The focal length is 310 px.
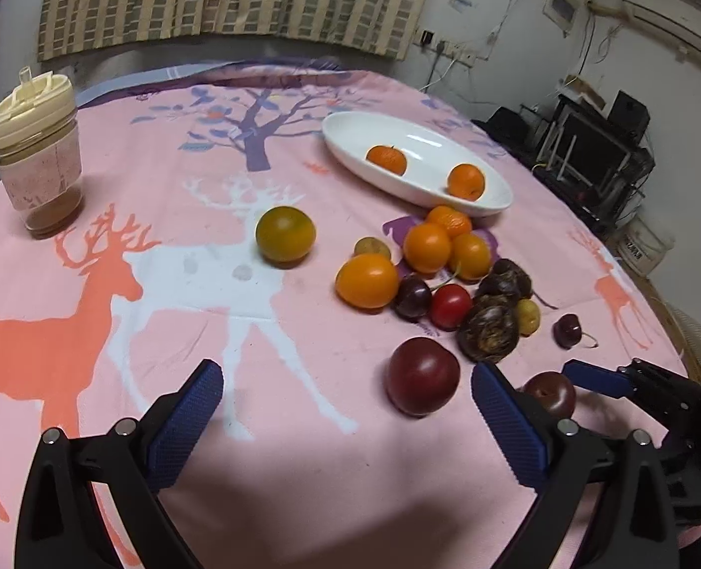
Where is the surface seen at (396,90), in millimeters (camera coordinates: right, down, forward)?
(122, -504, 675)

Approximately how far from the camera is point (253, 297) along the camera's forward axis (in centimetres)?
18.1

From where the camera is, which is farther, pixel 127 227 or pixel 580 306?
pixel 580 306

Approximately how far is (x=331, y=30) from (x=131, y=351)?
3.862ft

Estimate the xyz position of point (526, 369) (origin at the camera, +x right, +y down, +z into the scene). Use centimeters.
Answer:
(13.1, 6.3, 19.5)

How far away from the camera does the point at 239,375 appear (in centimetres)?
14.5

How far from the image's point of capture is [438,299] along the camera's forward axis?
0.195m

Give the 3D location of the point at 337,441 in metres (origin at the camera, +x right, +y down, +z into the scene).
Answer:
(-0.006, 0.076, 0.135)

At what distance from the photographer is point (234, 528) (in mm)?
92

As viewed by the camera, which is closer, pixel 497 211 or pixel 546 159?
pixel 497 211

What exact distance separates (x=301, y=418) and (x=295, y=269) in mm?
102

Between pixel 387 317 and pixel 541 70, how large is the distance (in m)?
1.769

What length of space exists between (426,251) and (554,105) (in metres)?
1.748

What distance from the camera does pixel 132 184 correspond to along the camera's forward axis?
0.713 ft

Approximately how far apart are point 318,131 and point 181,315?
0.340 meters

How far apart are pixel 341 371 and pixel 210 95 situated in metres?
0.489

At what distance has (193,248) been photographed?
192 mm

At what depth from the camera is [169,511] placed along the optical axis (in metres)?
0.087

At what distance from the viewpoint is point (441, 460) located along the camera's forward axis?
0.138 metres

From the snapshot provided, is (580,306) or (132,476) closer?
(132,476)

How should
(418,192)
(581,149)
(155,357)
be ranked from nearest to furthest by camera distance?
1. (155,357)
2. (418,192)
3. (581,149)

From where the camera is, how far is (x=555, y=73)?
109.2 centimetres

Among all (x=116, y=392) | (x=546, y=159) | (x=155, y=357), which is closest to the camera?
(x=116, y=392)
